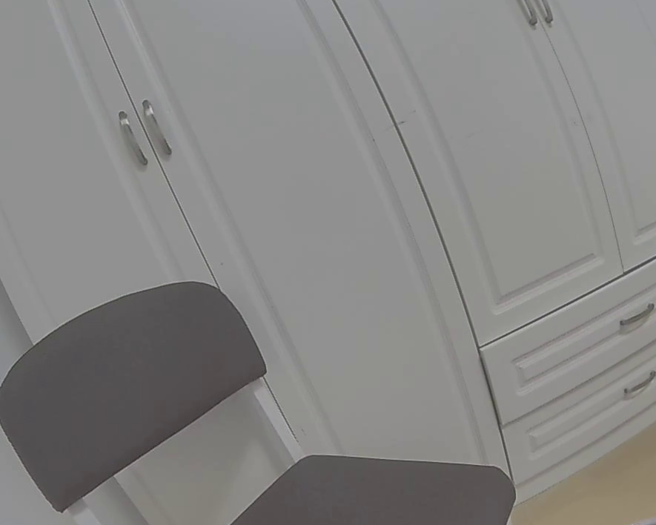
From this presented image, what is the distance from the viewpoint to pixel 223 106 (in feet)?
2.14

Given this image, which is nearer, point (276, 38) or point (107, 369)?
point (107, 369)

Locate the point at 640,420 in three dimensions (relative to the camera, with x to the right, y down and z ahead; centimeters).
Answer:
(82.9, 36.2, 78.3)

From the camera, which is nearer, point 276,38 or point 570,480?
point 276,38

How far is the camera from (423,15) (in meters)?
0.68

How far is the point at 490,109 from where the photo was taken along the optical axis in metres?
0.70

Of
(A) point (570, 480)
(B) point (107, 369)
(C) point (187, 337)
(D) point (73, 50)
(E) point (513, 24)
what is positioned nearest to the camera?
(B) point (107, 369)

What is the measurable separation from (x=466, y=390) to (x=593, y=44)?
80.5 cm

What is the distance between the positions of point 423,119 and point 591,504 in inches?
35.10

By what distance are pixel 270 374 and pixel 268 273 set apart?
0.604 ft

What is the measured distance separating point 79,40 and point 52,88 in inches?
4.07

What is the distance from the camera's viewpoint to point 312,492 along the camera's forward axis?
0.48 meters

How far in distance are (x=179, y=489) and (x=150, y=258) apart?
0.47 metres

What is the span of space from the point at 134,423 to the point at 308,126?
0.54 m

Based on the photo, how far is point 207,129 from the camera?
2.134 feet

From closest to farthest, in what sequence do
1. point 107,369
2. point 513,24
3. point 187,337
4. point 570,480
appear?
point 107,369
point 187,337
point 513,24
point 570,480

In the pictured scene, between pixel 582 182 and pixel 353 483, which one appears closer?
pixel 353 483

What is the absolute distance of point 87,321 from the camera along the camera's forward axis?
456mm

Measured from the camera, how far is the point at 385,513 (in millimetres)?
385

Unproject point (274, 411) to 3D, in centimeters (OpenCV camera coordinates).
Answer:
(-9.1, 25.0, 61.7)

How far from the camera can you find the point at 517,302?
722mm

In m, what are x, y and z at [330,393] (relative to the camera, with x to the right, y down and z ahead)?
(0.005, 0.243, 0.692)

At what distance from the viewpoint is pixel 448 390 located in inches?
28.13
